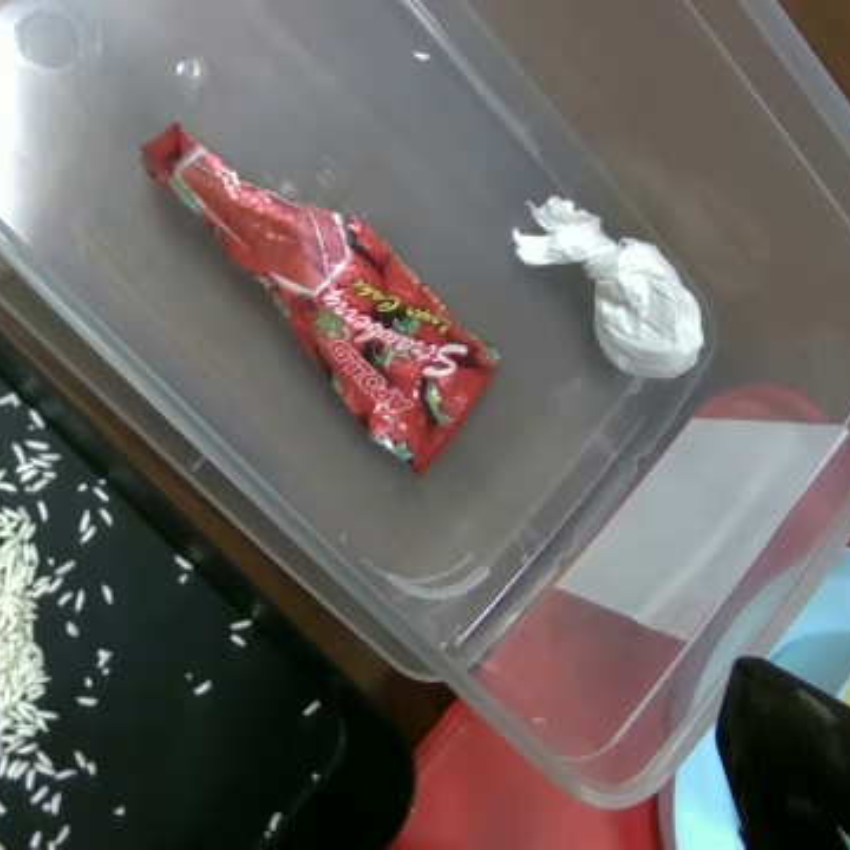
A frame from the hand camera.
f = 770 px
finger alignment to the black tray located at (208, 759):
Left 1.8in, down 5.2in
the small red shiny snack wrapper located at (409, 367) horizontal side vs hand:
Right
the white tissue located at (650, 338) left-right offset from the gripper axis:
Right 4.1in
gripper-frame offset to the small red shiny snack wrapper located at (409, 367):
Right 0.7in, down 0.9in, forward 6.8in
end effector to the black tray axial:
4.1in
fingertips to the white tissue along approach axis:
7.3in
